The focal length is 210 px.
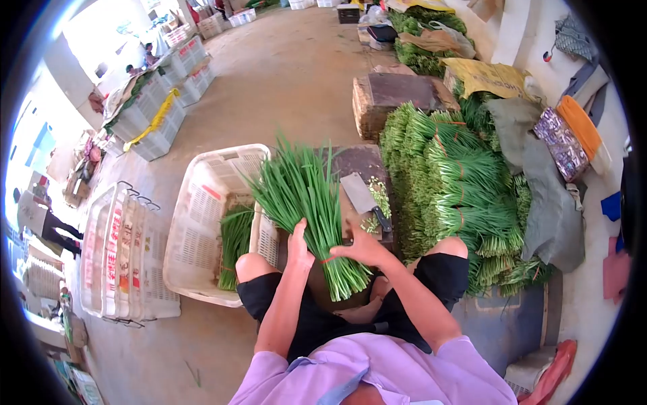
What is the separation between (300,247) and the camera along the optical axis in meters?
0.507

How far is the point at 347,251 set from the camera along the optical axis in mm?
480

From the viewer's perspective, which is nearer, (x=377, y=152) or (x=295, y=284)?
(x=295, y=284)

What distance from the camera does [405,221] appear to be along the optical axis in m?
0.889

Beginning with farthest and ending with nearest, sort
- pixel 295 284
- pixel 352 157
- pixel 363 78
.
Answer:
pixel 363 78, pixel 352 157, pixel 295 284

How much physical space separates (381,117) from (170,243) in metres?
1.253

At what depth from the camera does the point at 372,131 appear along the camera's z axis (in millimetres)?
1158

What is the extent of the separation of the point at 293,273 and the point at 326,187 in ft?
0.751

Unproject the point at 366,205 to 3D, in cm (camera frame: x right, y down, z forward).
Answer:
(16.2, 0.7, 74.0)

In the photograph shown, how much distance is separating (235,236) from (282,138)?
2.097 ft

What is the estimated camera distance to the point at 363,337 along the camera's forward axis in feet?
1.302

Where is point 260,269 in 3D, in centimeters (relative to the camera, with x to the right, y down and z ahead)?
(-16.9, 18.1, 53.9)

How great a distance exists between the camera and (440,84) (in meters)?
1.049

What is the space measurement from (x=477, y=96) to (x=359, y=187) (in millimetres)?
939

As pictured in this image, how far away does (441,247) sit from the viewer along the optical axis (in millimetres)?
492

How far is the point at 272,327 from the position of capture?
0.419 m

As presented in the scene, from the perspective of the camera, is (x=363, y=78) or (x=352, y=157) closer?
(x=352, y=157)

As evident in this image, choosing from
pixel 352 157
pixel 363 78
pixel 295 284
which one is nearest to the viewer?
pixel 295 284

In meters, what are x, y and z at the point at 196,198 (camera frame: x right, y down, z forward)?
(-0.649, -0.028, 0.936)

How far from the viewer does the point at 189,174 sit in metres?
0.882

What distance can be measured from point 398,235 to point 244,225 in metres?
0.774

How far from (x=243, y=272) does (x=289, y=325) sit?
201mm
